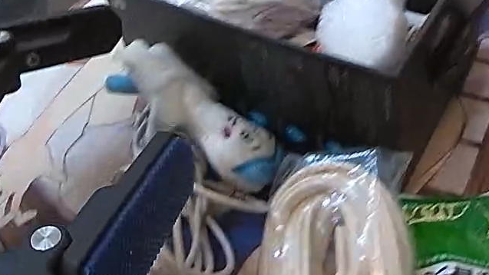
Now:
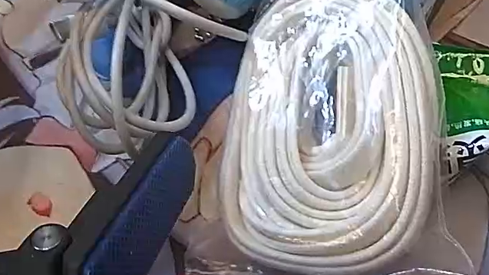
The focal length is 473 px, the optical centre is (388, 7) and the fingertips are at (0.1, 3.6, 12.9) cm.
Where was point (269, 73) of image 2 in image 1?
[286, 234]
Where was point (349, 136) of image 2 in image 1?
[346, 274]
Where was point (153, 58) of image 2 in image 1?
[197, 225]
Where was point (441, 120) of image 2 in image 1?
[412, 258]
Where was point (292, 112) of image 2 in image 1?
[304, 261]
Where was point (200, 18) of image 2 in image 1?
[231, 194]
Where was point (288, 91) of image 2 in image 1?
[300, 246]
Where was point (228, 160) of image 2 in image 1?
out of view
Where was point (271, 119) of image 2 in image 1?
[289, 266]
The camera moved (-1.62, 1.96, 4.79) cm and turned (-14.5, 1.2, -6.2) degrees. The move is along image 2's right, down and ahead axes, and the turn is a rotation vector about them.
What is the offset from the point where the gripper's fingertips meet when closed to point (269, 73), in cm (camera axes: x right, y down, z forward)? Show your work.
Match in image 1: (286, 234)
Lens distortion: too large to triangulate
Depth ≈ 12.6 cm
Right of the camera = (x - centre x) · depth / focal length = (269 - 388) · 12.6 / 473 = -3.2 cm
Down from the camera = (y - centre y) · depth / focal length = (73 - 7) · 12.6 / 473 = 1.8 cm
Offset = (right, down, depth) - fingertips = (-3.2, 1.8, 12.6) - (0.1, 3.6, 12.9) = (-3.3, -1.8, -0.3) cm
If I closed now, would that point be between the fingertips? no
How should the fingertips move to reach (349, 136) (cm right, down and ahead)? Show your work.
Match in image 1: (346, 274)
Lens distortion: too large to triangulate
Depth ≈ 11.4 cm
Right of the camera = (x - centre x) · depth / focal length = (349 - 388) · 11.4 / 473 = -0.9 cm
Down from the camera = (y - centre y) · depth / focal length = (136 - 7) · 11.4 / 473 = 3.1 cm
Offset = (right, down, depth) - fingertips = (-0.9, 3.1, 11.4) - (0.1, 3.6, 12.9) = (-1.0, -0.5, -1.5) cm
If I closed now, would that point be between the fingertips? yes
